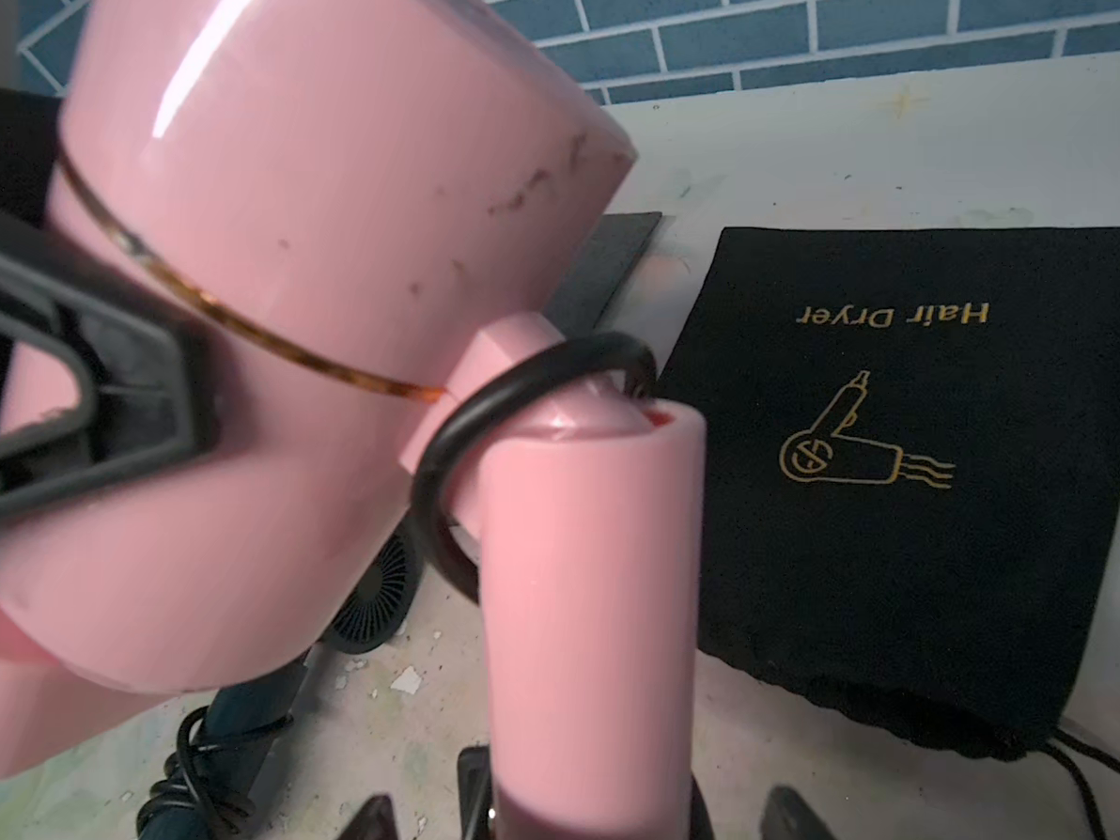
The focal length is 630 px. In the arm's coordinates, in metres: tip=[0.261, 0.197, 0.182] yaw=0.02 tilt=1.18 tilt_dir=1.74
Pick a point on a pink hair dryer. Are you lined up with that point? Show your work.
Pink hair dryer: at (316, 261)
Where the gripper would land, going straight down: (567, 816)
Gap right in the image ≈ -0.003 m
Gap up in the image ≈ 0.036 m
Image right, in the arm's axes = (cos(yaw), sin(yaw)) = (cos(0.02), sin(0.02)) = (1.000, 0.020)
Image up, in the arm's axes = (-sin(yaw), cos(yaw)) = (-0.020, 1.000)
Move = gap right · image right + gap up · image up = -0.003 · (1.000, 0.020) + 0.036 · (-0.020, 1.000) = (-0.004, 0.036) m
Target = tip + move = (0.261, 0.197) + (-0.004, 0.036) = (0.257, 0.233) m
Distance to move = √((-0.004)² + 0.036²) = 0.036 m
Lined up (within 0.02 m)? 0.036 ≥ 0.02, so no
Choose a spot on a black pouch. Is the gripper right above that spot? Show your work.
Black pouch: at (924, 475)
Where the gripper would land, going straight down: (567, 816)
Gap right in the image ≈ 0.106 m
Gap up in the image ≈ 0.147 m
Image right, in the arm's axes = (cos(yaw), sin(yaw)) = (cos(0.02), sin(0.02)) = (1.000, 0.020)
Image up, in the arm's axes = (-sin(yaw), cos(yaw)) = (-0.020, 1.000)
Move = gap right · image right + gap up · image up = 0.106 · (1.000, 0.020) + 0.147 · (-0.020, 1.000) = (0.103, 0.149) m
Target = tip + move = (0.261, 0.197) + (0.103, 0.149) = (0.364, 0.346) m
Distance to move = √(0.103² + 0.149²) = 0.181 m
Lined up (within 0.02 m)? 0.181 ≥ 0.02, so no
